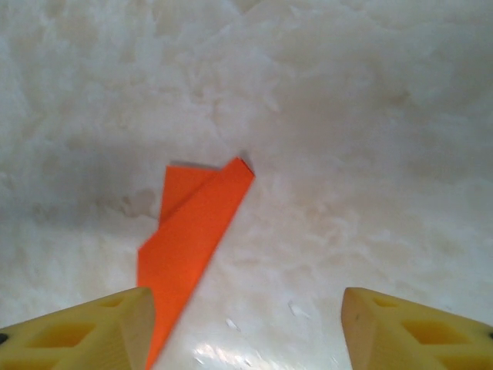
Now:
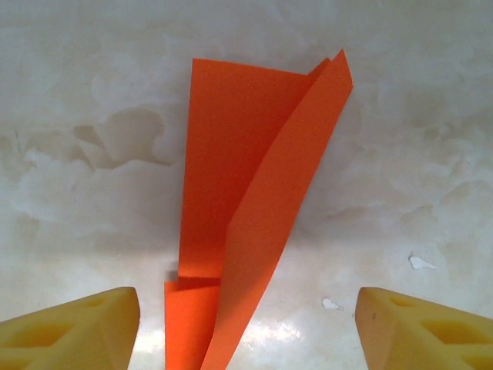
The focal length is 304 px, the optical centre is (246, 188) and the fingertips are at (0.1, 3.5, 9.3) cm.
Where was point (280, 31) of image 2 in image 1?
[216, 144]
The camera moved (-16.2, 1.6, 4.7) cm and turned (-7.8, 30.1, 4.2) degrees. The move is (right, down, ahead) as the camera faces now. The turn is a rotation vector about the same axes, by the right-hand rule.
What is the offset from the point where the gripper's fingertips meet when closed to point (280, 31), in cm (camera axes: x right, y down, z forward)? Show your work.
In image 1: (216, 144)
Lens distortion: small
With the camera's turn undone = (216, 144) rotated by (7.8, -30.1, -4.2) degrees = (16, 94)
Disparity in x = 16 − 280 = -264 px
Pixels from centre = 16 − 246 = -230 px
Depth = (focal length × move right − pixels from centre × move ahead) / disparity = (304 × (-16.2) − (-230) × 4.7) / (-264) = (-4924.8 − (-1081)) / (-264) = -3843.8 / (-264) = 14.6 cm
Right of the camera = (x − centre x) × depth / focal length = (280 − 246) × 14.6 / 304 = 1.6 cm
Down from the camera = (y − centre y) × depth / focal length = (31 − 188) × 14.6 / 304 = -7.5 cm
From the fingertips = (right, down, depth) − fingertips = (1.6, -7.5, 14.6) − (0.1, 3.5, 9.3) = (1.5, -11.0, 5.3) cm
Is that point where the fingertips would close? no
